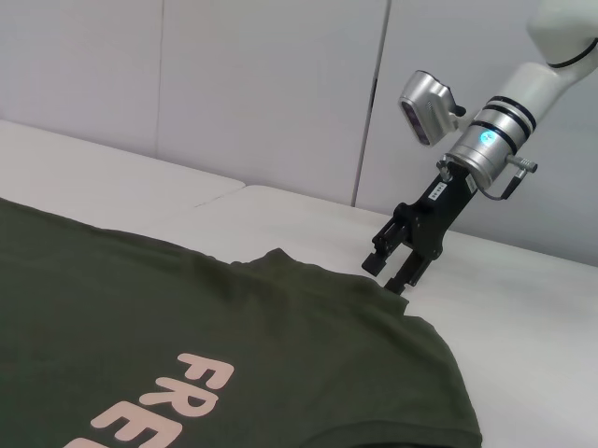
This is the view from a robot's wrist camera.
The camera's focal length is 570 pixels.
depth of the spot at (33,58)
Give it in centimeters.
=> 103 cm, roughly.
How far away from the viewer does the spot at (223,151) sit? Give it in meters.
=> Approximately 0.96 m.
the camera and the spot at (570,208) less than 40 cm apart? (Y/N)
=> N
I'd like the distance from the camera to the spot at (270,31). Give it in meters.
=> About 0.87 m.
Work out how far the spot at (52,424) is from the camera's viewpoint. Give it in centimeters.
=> About 35 cm.
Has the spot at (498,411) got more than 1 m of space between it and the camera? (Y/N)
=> N
